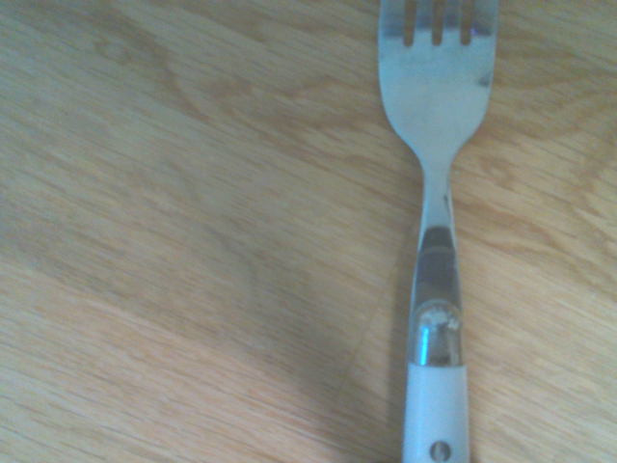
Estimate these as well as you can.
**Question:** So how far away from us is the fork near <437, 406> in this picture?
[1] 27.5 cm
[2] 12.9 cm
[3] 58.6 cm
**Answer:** [2]

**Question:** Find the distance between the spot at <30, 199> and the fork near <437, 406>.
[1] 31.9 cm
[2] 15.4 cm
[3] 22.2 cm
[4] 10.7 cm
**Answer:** [4]

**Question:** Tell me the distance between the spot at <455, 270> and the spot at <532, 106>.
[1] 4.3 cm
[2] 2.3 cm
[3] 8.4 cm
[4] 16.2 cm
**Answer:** [1]

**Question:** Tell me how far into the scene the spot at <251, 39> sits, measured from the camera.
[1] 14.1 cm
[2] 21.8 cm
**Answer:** [1]

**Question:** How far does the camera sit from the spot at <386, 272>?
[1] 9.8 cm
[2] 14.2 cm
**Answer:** [2]

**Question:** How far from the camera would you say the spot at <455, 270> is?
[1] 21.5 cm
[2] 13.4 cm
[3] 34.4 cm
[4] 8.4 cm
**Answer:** [2]

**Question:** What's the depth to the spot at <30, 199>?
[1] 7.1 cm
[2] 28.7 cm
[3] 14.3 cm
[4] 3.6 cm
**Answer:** [3]

